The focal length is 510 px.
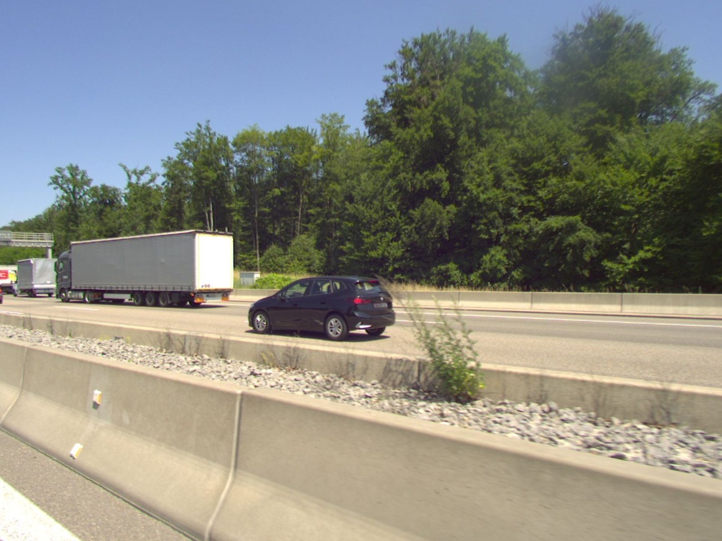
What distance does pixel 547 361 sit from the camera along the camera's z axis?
9.30 meters

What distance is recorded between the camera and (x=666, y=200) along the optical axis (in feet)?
130

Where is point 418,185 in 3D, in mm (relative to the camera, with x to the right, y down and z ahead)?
(4812, -7057, 43651)

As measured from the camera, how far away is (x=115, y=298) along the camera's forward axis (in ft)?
100

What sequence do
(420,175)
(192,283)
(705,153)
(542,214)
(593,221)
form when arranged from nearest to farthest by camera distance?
(192,283)
(705,153)
(593,221)
(542,214)
(420,175)

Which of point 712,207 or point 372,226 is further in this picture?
point 372,226

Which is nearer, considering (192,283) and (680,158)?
(192,283)

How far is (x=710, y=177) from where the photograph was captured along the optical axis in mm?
35070

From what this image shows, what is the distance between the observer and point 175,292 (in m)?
26.5

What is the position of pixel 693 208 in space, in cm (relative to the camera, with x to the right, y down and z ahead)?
(2338, -424, 3796)

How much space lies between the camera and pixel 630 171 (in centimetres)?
3744

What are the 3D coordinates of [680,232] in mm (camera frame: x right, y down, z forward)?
(21085, -2438, 35622)

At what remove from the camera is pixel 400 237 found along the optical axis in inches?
1751

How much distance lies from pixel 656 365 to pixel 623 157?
34.1 m

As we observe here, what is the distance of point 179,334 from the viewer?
13755 millimetres

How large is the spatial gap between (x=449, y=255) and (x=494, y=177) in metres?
7.37

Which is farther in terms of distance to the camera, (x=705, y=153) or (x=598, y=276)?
(x=598, y=276)

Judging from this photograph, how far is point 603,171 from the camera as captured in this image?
39.8 metres

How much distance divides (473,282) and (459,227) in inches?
176

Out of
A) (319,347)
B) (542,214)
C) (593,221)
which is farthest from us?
(542,214)

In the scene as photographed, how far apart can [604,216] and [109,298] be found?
117 feet

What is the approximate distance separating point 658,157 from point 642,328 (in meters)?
27.2

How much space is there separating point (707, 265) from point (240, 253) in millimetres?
28797
